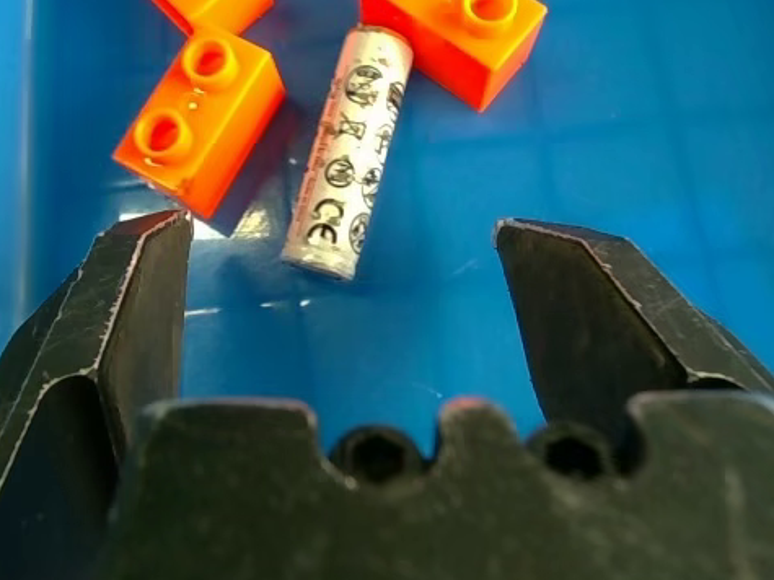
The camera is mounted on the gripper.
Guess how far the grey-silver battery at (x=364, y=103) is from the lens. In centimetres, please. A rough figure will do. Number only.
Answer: 13
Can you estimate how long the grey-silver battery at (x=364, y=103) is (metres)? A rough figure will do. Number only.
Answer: 0.05
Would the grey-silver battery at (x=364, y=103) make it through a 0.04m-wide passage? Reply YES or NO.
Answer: YES.
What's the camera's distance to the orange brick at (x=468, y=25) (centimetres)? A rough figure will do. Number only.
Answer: 12
